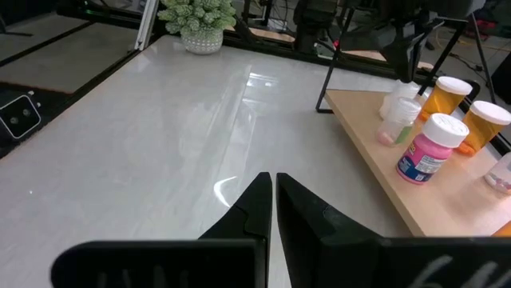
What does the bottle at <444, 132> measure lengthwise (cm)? 8.5 cm
